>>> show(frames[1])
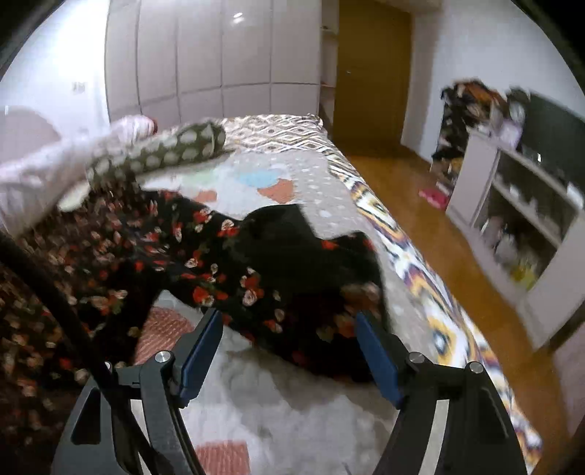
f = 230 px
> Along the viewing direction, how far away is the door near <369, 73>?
182.5 cm
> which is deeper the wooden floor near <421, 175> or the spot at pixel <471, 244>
the wooden floor near <421, 175>
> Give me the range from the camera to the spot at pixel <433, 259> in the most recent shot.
100.5 cm
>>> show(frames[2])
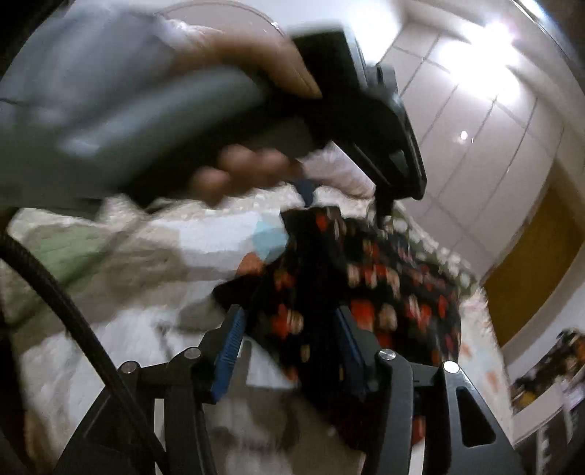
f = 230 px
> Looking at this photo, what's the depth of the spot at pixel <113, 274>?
13.1 cm
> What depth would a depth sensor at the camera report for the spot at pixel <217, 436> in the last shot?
9.2 cm
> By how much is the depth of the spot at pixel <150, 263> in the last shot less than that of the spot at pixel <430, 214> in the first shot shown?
115.8 cm
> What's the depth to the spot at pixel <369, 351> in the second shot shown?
7.8 cm
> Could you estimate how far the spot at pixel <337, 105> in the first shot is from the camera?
211.3 cm
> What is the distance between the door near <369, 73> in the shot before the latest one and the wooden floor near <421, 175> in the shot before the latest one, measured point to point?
133.2 cm
